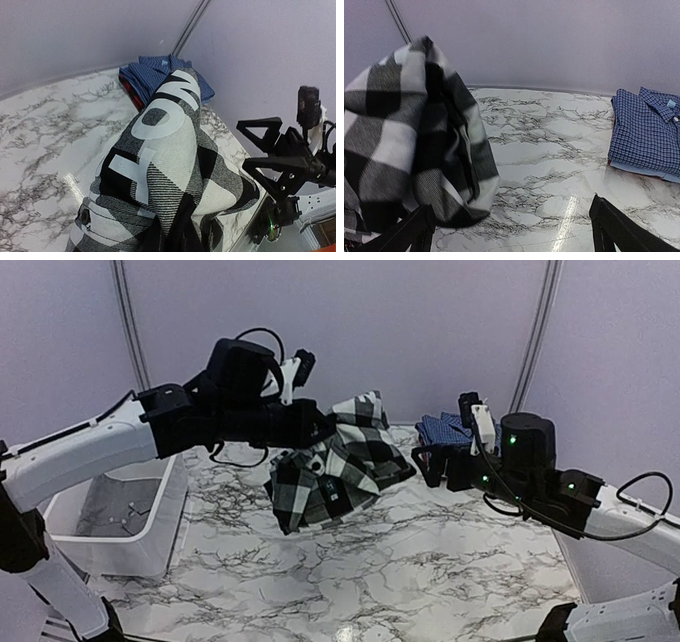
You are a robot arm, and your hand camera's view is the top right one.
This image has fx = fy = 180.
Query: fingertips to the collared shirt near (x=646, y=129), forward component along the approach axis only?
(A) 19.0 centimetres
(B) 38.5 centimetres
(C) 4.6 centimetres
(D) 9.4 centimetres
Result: A
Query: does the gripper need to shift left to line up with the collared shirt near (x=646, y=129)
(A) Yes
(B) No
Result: B
